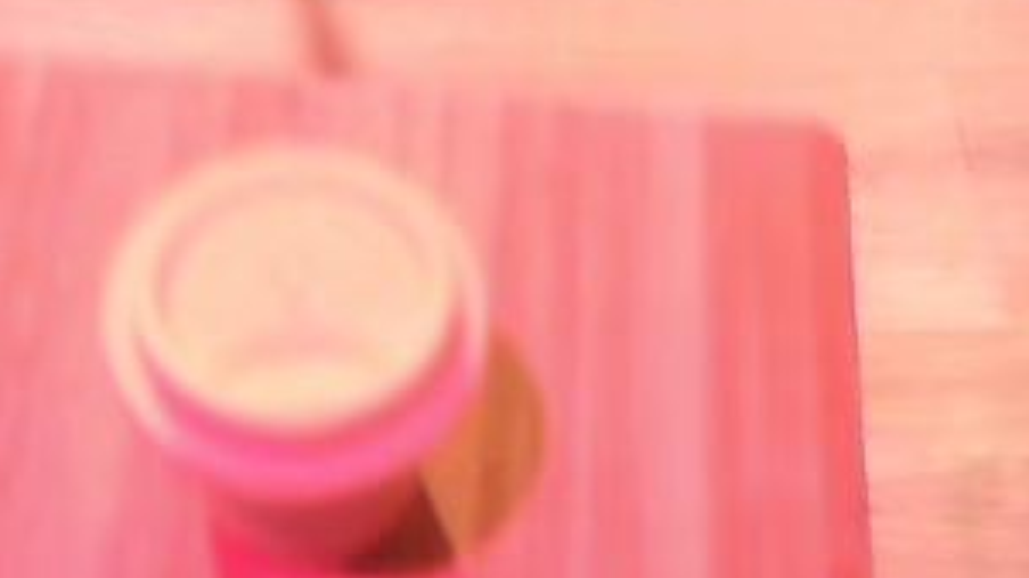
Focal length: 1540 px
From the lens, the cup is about 6 in away.
